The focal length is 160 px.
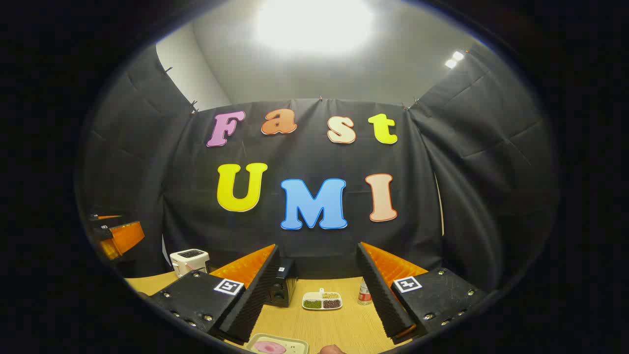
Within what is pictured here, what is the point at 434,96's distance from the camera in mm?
614

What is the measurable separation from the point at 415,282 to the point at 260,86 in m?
2.36

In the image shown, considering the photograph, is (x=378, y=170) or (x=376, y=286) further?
(x=378, y=170)

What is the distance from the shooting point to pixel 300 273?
0.65 meters

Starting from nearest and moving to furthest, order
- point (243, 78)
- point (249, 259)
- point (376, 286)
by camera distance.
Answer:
point (376, 286) < point (249, 259) < point (243, 78)

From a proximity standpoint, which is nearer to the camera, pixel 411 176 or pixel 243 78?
pixel 411 176

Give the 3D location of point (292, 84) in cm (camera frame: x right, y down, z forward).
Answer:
(-30.5, -143.2, 169.3)

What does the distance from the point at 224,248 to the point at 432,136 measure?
1.38m

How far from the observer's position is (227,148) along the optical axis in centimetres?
79.7

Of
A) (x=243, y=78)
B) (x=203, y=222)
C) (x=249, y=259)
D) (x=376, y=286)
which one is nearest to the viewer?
(x=376, y=286)

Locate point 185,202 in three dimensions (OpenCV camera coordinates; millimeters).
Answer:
(-790, 148, 707)

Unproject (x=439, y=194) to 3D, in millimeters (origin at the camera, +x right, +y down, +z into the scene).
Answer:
(710, 92, 699)

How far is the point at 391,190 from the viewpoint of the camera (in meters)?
0.75

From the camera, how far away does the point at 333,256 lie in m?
0.67

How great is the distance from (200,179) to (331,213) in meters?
0.78

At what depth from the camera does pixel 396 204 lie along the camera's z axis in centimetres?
73.2

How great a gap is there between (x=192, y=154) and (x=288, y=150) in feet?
2.17

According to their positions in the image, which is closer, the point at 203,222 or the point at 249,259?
the point at 249,259

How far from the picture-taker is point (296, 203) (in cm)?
72.4

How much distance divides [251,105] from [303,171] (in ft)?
2.14

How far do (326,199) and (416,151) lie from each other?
24.85 inches

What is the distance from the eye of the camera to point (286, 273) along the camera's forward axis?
0.46 m

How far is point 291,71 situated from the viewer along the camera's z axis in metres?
1.48
